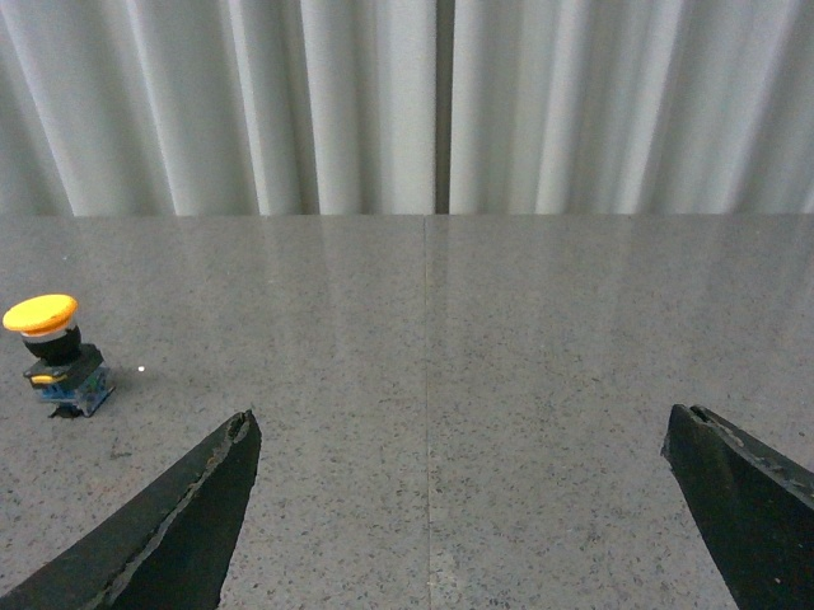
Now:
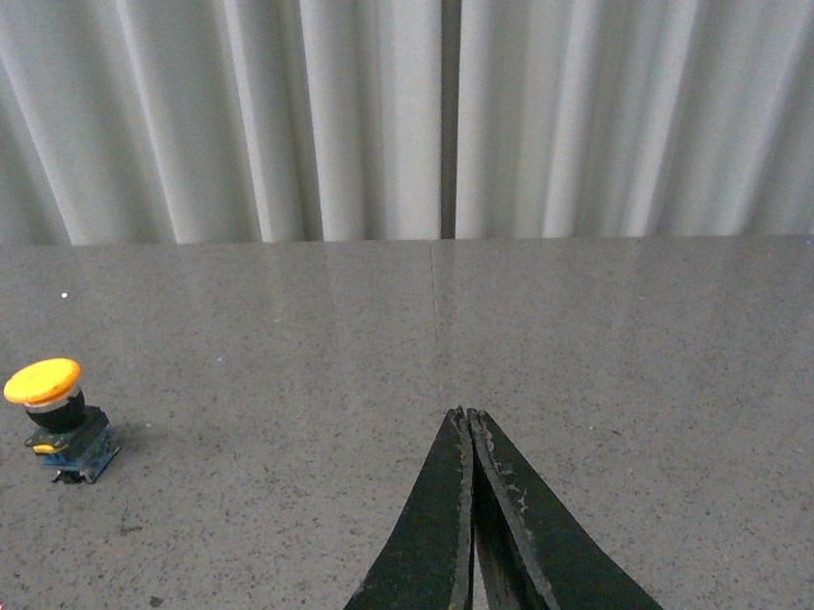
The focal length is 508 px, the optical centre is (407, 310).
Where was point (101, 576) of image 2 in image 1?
[90, 493]
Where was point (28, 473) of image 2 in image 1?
[24, 407]
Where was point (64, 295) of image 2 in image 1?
[64, 258]
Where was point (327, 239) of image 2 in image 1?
[323, 213]
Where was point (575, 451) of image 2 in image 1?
[554, 395]
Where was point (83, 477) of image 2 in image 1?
[80, 410]
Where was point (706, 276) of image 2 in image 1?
[694, 248]
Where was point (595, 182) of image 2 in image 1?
[588, 159]
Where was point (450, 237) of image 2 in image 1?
[444, 212]
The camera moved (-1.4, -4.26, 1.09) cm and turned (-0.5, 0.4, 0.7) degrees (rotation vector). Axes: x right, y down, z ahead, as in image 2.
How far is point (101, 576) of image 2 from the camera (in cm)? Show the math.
Match in image 1: (90, 493)
Lens distortion: small
Without the rotation = (90, 493) rotated by (0.5, -0.4, -0.7) degrees = (88, 493)
Shift in y = 493 - 576 = -83 px
Pixels from centre = 493 - 310 = 183 px
Depth = (focal length * move down - pixels from centre * move ahead) / shift = (508 * (-4.26) - 183 * 1.09) / (-83) = (-2164.08 - 199.47) / (-83) = -2363.55 / (-83) = 28.5 cm
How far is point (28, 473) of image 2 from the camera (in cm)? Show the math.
Match in image 1: (24, 407)
Lens distortion: small
Without the rotation = (24, 407) rotated by (0.5, -0.4, -0.7) degrees = (20, 408)
Shift in y = 408 - 473 = -65 px
Pixels from centre = 408 - 310 = 98 px
Depth = (focal length * move down - pixels from centre * move ahead) / shift = (508 * (-4.26) - 98 * 1.09) / (-65) = (-2164.08 - 106.82) / (-65) = -2270.9 / (-65) = 34.9 cm
